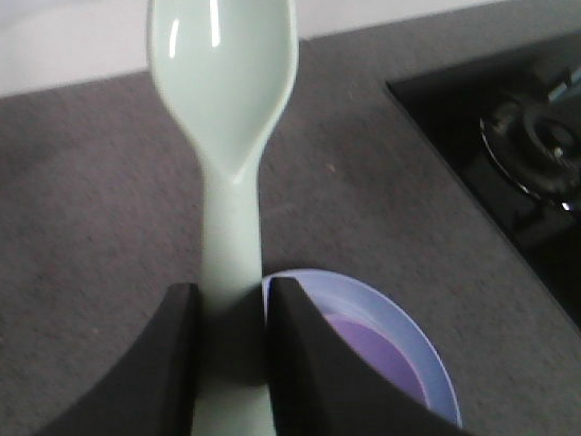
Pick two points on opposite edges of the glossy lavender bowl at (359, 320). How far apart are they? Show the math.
Real span ≈ 16.1 cm
Edges: (288, 271), (450, 383)
Apparent span = sqrt((450 - 288)^2 + (383 - 271)^2) = 197 px
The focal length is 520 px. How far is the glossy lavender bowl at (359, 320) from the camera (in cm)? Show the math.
Depth = focal length * real span / apparent span = 520 * 16.1 / 197 = 42.5 cm
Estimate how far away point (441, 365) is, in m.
0.446
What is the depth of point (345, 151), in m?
0.584
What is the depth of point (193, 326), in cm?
9.6
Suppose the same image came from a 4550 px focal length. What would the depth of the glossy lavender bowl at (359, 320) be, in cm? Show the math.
Depth = focal length * real span / apparent span = 4550 * 16.1 / 197 = 371.9 cm
